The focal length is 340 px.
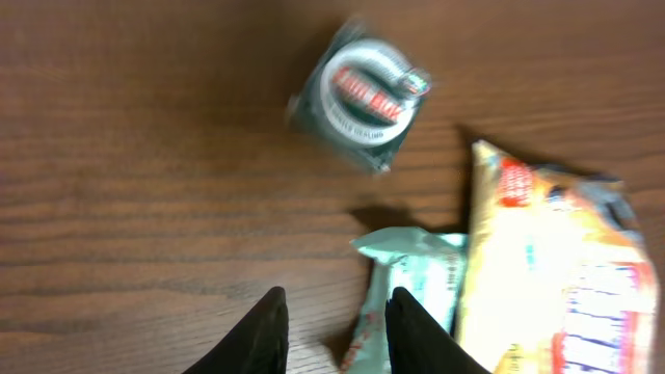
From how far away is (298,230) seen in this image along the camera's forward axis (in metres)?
0.201

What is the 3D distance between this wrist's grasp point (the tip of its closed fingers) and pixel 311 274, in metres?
0.110

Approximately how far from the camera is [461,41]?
23.0 cm

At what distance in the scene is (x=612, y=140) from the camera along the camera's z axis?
259mm

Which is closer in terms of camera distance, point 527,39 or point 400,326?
point 400,326

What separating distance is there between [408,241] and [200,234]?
0.116 meters

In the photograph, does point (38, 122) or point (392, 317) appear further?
point (38, 122)

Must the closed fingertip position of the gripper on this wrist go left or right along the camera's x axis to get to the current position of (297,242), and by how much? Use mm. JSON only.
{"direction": "left", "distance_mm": 22}

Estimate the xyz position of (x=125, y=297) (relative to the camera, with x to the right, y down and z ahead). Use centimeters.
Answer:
(-11.3, 5.9, 17.9)

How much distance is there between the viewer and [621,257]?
18.8cm

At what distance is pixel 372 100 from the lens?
0.609 feet

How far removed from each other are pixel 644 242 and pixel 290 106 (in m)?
0.293

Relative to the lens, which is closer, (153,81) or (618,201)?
(153,81)

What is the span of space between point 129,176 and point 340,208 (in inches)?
4.68

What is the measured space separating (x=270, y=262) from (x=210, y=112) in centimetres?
9.3

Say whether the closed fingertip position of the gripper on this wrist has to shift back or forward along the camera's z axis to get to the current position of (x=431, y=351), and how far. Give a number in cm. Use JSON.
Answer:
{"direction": "back", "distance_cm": 3.4}

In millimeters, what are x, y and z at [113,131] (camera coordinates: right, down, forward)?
(-119, -30, 180)

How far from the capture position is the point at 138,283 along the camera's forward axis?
181 millimetres

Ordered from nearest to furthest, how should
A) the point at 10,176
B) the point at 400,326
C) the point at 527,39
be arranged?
the point at 400,326 < the point at 10,176 < the point at 527,39

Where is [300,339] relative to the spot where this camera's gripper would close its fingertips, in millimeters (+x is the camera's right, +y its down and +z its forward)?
(-20, 57, 105)

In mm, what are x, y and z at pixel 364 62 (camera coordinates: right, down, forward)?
(16, -69, 186)

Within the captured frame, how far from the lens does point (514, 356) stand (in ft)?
0.661

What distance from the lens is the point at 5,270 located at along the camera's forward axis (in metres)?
0.167

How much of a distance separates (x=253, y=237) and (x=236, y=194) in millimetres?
26

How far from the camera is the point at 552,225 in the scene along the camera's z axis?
0.188m

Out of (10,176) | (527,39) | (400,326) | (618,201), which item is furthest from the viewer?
(527,39)

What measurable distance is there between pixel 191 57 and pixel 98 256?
11.9cm
